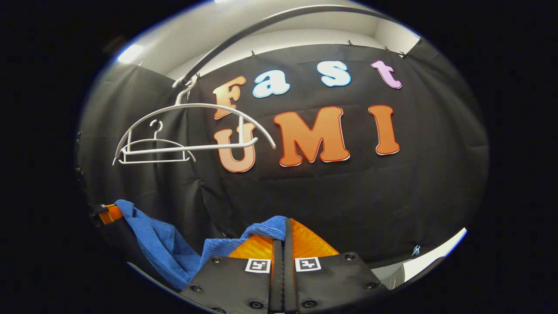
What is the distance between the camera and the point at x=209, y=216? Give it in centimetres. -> 95.6cm.
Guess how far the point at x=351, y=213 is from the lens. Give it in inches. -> 26.6in.
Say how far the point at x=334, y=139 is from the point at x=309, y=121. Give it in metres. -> 0.167m.
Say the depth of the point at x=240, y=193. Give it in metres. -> 0.859m.
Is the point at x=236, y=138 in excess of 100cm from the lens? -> No.
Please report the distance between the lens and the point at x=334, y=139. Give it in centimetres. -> 68.0cm.
